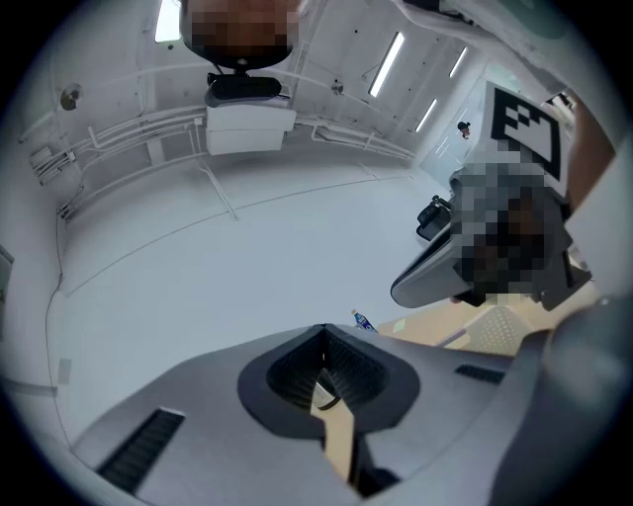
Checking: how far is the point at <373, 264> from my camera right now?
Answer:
4.1ft
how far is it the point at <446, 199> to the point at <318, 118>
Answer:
15.1ft
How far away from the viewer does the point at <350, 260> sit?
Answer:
4.0ft
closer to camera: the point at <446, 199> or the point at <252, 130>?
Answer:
the point at <252, 130>
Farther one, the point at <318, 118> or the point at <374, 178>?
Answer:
the point at <374, 178>
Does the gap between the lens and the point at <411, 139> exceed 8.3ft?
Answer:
yes
